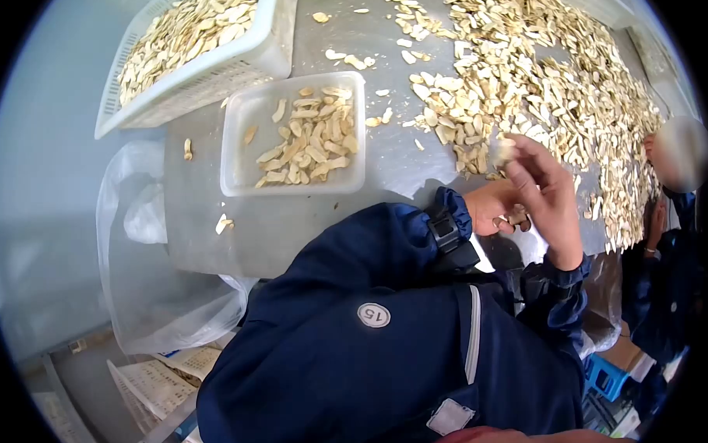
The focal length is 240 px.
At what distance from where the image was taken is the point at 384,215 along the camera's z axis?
33.3cm

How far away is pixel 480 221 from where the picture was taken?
0.307 metres

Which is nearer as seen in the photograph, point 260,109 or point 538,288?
point 538,288

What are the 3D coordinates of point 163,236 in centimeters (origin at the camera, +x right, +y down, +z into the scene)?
(-46.8, 4.0, 45.3)

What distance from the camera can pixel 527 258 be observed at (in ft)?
1.124

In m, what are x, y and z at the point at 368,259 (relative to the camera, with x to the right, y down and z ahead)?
(0.018, 0.049, 0.303)

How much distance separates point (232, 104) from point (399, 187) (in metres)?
0.348

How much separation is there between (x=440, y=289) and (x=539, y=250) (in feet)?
0.838

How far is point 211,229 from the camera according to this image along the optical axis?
427 mm

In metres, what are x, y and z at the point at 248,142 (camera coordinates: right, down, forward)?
(-0.191, -0.144, 0.389)

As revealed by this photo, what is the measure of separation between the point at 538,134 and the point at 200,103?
2.210 feet

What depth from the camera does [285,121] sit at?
38.3 centimetres

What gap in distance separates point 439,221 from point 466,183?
0.096 m

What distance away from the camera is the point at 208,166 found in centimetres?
41.8

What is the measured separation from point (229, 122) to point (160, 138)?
9.99 inches

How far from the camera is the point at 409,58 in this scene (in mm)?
343

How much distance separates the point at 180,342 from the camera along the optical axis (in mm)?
479

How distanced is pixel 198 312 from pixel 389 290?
2.193 feet

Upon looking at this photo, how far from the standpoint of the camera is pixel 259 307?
0.218 m
